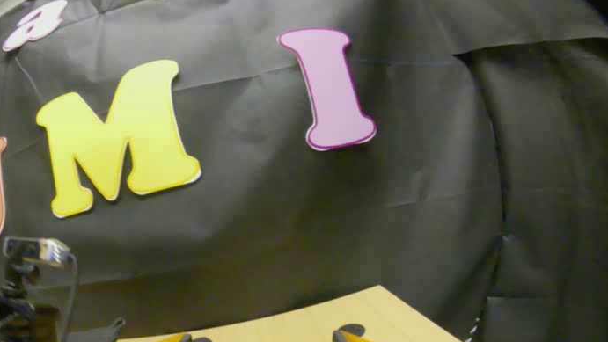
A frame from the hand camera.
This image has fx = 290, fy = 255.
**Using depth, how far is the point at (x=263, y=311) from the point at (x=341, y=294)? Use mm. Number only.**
197

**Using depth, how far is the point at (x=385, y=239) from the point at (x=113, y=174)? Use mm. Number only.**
638

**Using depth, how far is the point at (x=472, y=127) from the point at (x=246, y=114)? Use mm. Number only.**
572

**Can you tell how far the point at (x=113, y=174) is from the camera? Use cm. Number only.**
49.4

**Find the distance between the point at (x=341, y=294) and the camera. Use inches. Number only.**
24.4

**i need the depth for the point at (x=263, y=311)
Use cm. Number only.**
56.9

